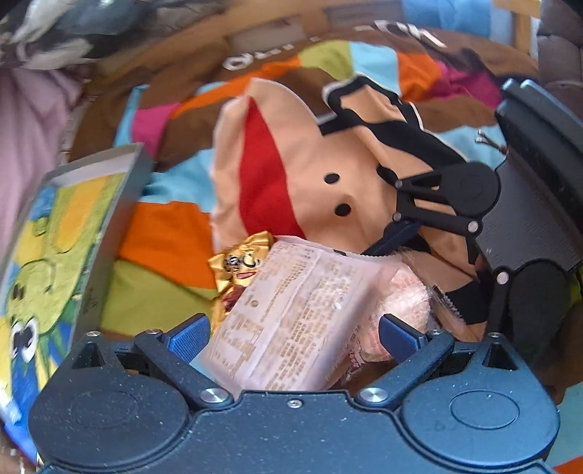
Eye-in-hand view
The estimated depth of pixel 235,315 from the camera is 7 in.
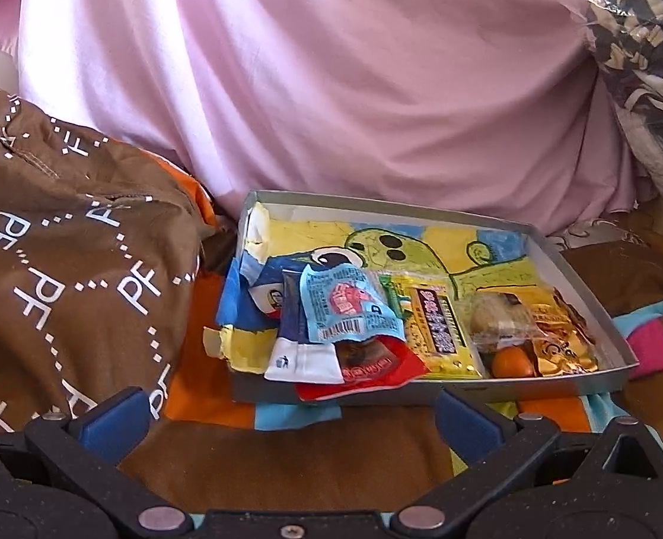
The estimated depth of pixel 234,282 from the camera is 13 in.
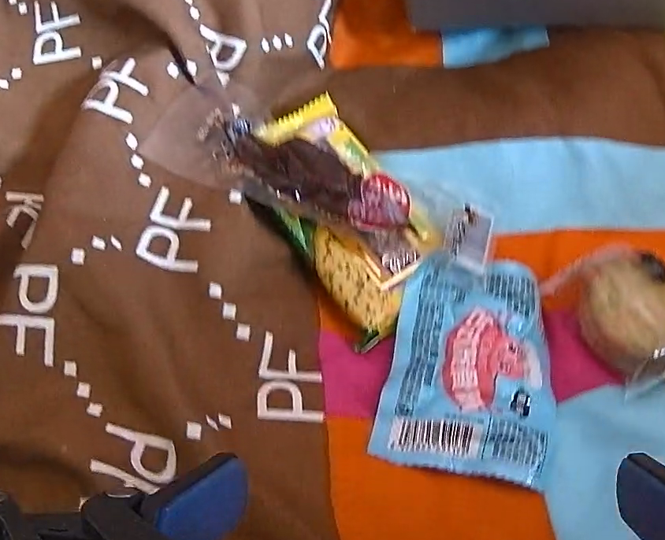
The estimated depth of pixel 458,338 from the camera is 8 in.
